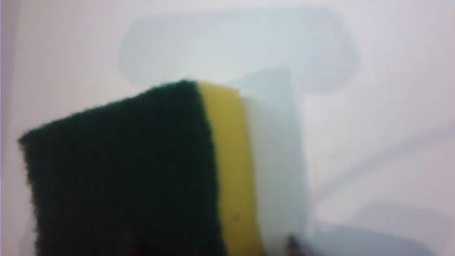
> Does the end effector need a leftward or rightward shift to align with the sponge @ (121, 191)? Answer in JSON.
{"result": "left"}
